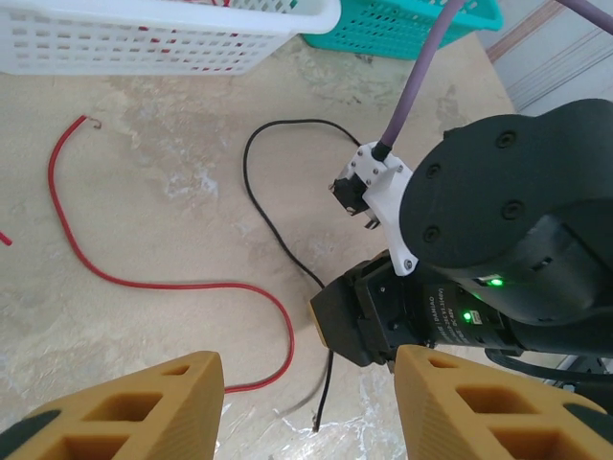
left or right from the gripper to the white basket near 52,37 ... left
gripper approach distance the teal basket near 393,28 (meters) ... 0.380
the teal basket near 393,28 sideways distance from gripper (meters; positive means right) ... 0.093
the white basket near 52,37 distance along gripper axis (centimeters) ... 16.5
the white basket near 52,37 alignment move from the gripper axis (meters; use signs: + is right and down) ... -0.144, -0.077
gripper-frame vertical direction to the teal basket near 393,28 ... up
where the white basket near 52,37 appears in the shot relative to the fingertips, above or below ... above
